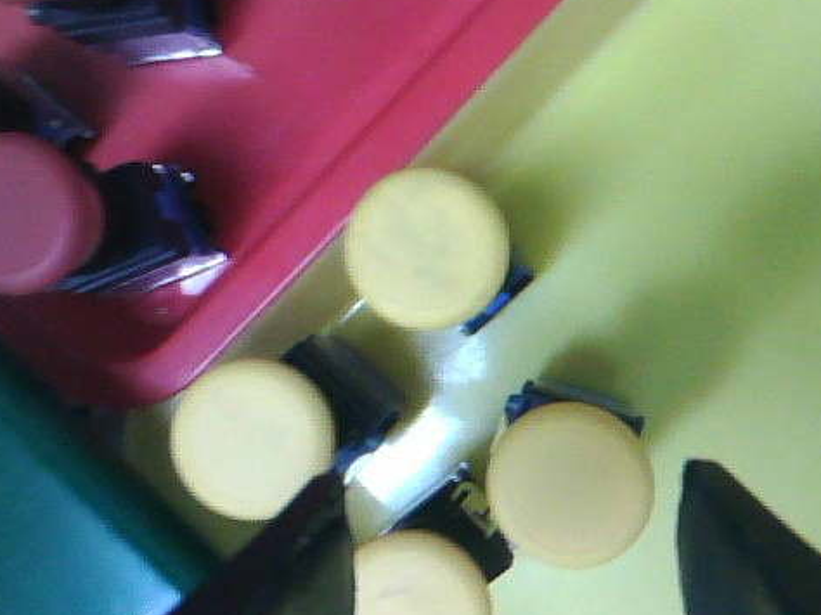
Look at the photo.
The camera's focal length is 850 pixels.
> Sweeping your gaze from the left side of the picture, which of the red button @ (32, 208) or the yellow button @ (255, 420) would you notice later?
the yellow button
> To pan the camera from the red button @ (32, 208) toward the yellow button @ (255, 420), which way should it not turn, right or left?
left
